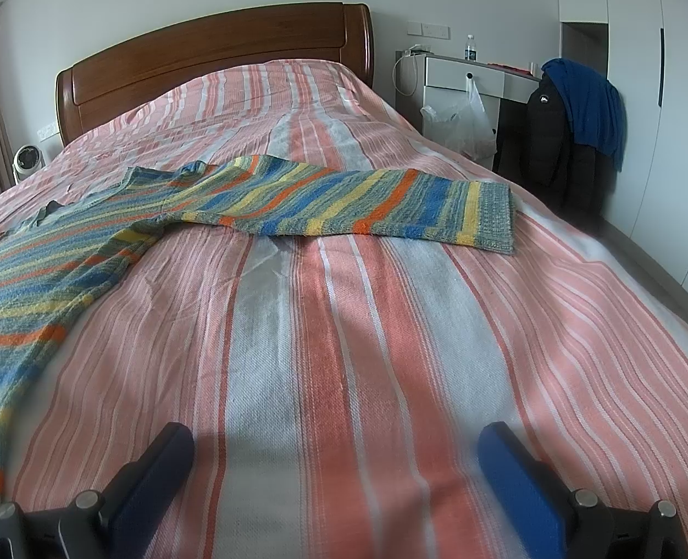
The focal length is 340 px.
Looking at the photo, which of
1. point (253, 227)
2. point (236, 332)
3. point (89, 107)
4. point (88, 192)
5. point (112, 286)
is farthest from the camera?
point (89, 107)

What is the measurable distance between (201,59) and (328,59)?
2.038 feet

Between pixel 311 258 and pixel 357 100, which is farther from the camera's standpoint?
pixel 357 100

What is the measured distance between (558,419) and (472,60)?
1841 mm

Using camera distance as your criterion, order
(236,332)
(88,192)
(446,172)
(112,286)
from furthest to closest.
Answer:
(88,192)
(446,172)
(112,286)
(236,332)

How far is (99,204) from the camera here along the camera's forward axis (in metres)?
0.296

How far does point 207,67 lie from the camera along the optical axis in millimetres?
1330

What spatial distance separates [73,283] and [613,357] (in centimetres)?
27.6

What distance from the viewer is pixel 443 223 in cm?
20.0

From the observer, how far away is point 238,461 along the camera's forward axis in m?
0.083

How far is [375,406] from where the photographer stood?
10.1 cm

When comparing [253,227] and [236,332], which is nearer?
[236,332]

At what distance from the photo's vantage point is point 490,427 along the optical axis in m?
0.086

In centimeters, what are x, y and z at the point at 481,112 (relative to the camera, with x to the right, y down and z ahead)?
(62.3, -78.1, 132.7)

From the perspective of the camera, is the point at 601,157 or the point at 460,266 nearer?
the point at 460,266

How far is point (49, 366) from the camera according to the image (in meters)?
0.104

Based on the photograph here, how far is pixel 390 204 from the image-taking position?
22.4cm

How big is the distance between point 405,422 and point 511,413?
1.47 inches

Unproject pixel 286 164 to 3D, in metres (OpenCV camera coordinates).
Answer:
(-0.055, -0.113, 0.312)

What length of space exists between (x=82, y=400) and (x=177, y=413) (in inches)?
1.76

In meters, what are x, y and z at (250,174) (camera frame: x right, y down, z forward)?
(-0.087, -0.103, 0.306)

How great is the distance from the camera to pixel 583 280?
0.483ft

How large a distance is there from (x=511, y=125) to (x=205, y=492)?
5.893 feet
